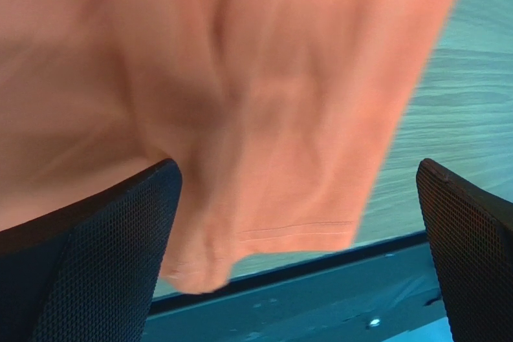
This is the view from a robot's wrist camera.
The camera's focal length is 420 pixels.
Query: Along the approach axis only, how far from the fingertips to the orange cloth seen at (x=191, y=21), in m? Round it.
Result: Roughly 0.03 metres.
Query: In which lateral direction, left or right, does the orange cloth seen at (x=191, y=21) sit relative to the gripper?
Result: Left.
